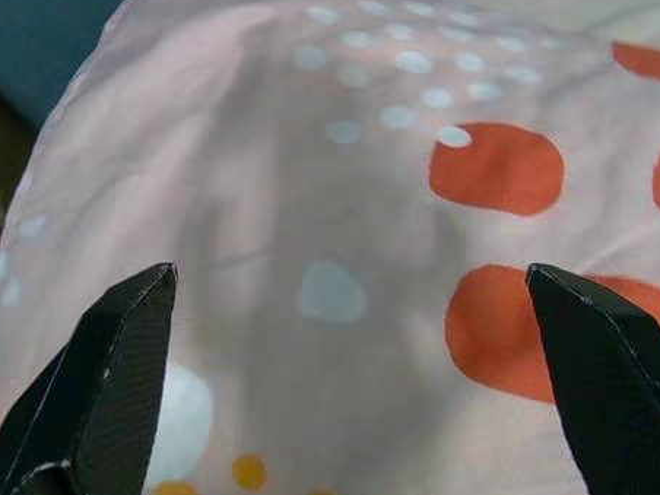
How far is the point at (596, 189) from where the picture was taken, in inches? 7.8in
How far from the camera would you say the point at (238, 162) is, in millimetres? 224mm
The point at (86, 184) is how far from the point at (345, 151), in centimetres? 11.1cm
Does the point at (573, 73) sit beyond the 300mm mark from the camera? Nope
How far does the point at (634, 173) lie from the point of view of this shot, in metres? 0.199m
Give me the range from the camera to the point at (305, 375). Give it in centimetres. 18.4cm
